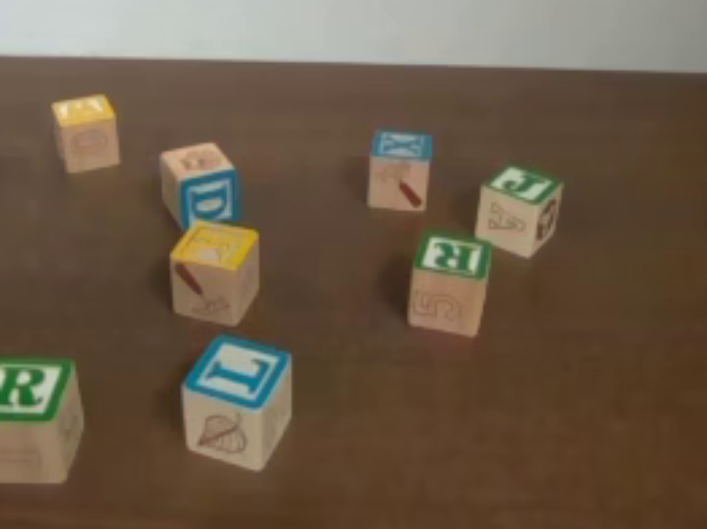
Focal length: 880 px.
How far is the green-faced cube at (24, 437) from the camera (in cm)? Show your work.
True size ≈ 4.2 cm
Edge pixels: (24, 360), (24, 481)
Size in pixels = 481 - 360 = 121 px
Distance from the camera = focal length × true size / size in pixels = 880 × 4.2 / 121 = 30.5 cm
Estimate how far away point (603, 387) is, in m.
0.36
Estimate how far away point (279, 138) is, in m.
0.55
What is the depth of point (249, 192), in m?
0.49
